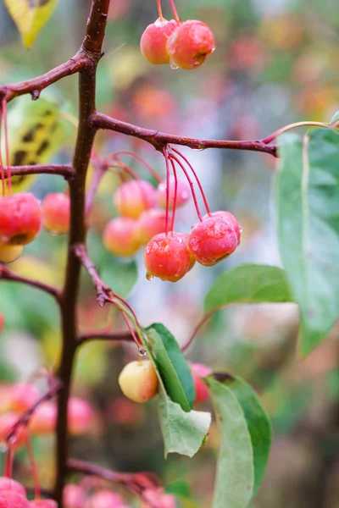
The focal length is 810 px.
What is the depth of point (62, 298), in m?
0.290
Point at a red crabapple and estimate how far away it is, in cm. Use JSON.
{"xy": [212, 240], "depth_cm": 23.2}
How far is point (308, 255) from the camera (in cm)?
19.7
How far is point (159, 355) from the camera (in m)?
0.239
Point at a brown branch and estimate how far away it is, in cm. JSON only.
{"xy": [175, 140], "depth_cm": 22.6}
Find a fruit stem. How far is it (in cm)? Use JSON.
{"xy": [191, 184], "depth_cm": 23.5}
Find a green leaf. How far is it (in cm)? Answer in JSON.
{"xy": [252, 423], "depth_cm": 27.8}
